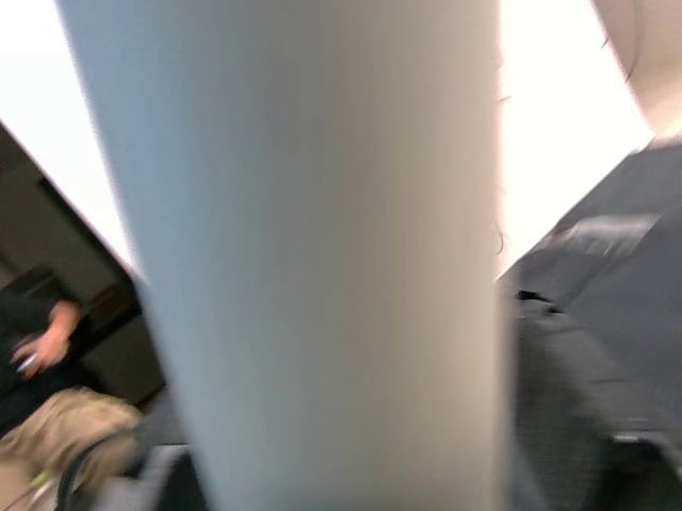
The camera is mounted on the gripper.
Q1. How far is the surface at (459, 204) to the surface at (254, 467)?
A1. Somewhere around 1.9 inches.

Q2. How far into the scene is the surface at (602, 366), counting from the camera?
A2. 2.7 inches.

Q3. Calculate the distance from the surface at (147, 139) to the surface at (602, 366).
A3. About 2.9 inches, straight-line.

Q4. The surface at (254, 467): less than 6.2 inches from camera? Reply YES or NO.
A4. YES.

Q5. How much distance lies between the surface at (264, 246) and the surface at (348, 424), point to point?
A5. Close to 1.1 inches.

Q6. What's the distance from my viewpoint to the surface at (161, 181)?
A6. Depth: 1.9 inches.

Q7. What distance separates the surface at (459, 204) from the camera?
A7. The camera is 2.2 inches from the surface at (459, 204).

